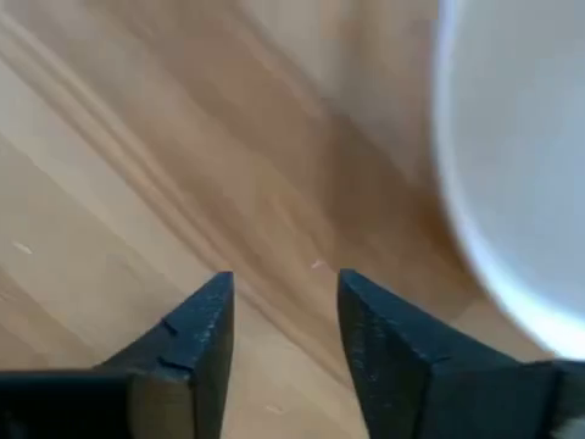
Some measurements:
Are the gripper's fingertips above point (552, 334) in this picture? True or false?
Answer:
True.
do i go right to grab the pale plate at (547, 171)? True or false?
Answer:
True.
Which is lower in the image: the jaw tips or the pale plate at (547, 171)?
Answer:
The jaw tips.
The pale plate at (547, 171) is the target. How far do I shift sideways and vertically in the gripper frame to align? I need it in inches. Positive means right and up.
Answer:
[3.3, 1.0]
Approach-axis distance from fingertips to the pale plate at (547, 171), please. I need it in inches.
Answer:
1.1
